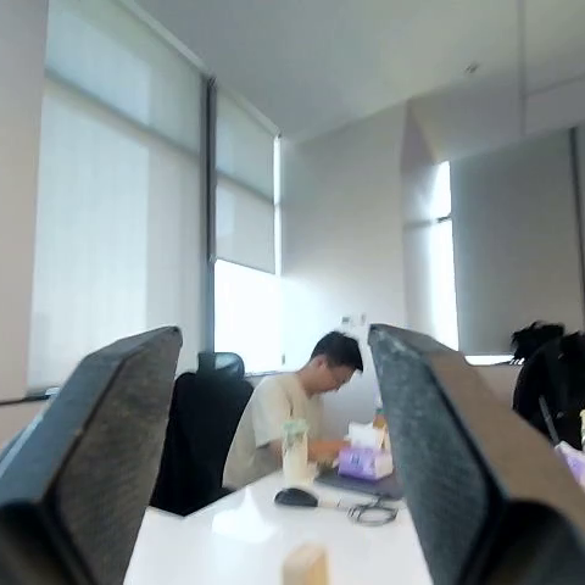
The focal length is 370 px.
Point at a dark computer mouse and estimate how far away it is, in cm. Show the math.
Position in the image: (290, 496)
Opposite edges: (276, 495), (317, 498)
Apparent size = √((317 - 276)² + (498 - 495)²) = 41 px
Actual size ≈ 8.0 cm
Depth = focal length · actual size / apparent size = 370 · 8.0 / 41 = 72.2 cm
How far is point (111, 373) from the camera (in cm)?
6.8
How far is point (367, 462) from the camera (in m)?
0.781
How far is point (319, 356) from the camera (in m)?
1.176
